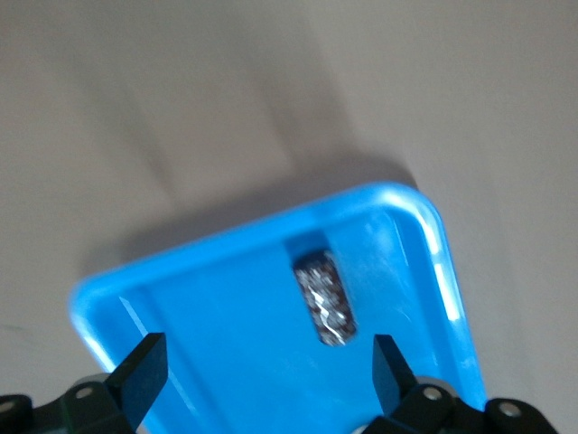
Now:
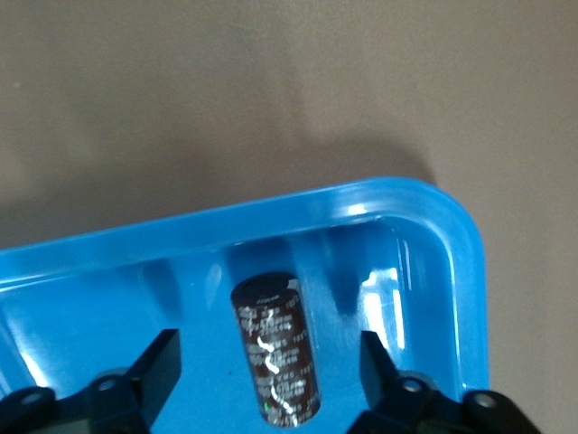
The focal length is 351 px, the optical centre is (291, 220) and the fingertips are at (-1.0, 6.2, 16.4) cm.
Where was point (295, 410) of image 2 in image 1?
[341, 334]
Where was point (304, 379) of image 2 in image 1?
[344, 314]
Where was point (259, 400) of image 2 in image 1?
[317, 329]
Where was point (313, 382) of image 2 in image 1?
[350, 316]
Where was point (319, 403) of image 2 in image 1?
[356, 329]
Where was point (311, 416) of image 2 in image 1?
[351, 337]
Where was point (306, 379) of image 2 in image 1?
[345, 314]
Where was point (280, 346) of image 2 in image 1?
[325, 293]
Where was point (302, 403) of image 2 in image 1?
[344, 330]
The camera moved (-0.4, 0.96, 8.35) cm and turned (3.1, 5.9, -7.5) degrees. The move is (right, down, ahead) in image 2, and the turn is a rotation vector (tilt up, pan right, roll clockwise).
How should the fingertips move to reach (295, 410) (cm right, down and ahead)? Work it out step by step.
In image 1: (341, 334)
Lens distortion: small
Corrected for the turn = (341, 334) rotated by (-3.1, -5.9, 7.5) degrees = (289, 358)
Disparity in y = 358 - 410 = -52 px
Pixels from centre = 358 - 220 = 138 px
Depth = (focal length · move down - pixels from centre · move ahead) / disparity = (351 · 0.96 - 138 · 8.35) / (-52) = (336.96 - 1152.3) / (-52) = -815.34 / (-52) = 15.7 cm
Right of the camera = (x - centre x) · depth / focal length = (295 - 291) · 15.7 / 351 = 0.2 cm
Down from the camera = (y - centre y) · depth / focal length = (410 - 220) · 15.7 / 351 = 8.5 cm
From the fingertips = (right, down, depth) - fingertips = (0.2, 8.5, 15.7) - (-1.0, 6.2, 16.4) = (1.2, 2.3, -0.7) cm
Between the fingers? no
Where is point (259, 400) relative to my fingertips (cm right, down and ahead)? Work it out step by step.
In image 1: (317, 329)
Lens distortion: small
Corrected for the turn = (317, 329) rotated by (-3.1, -5.9, 7.5) degrees = (265, 350)
Disparity in y = 350 - 400 = -50 px
Pixels from centre = 350 - 220 = 130 px
Depth = (focal length · move down - pixels from centre · move ahead) / disparity = (351 · 0.96 - 130 · 8.35) / (-50) = (336.96 - 1085.5) / (-50) = -748.54 / (-50) = 15.0 cm
Right of the camera = (x - centre x) · depth / focal length = (259 - 291) · 15.0 / 351 = -1.4 cm
Down from the camera = (y - centre y) · depth / focal length = (400 - 220) · 15.0 / 351 = 7.7 cm
From the fingertips = (right, down, depth) - fingertips = (-1.4, 7.7, 15.0) - (-1.0, 6.2, 16.4) = (-0.4, 1.5, -1.4) cm
Between the fingers? maybe
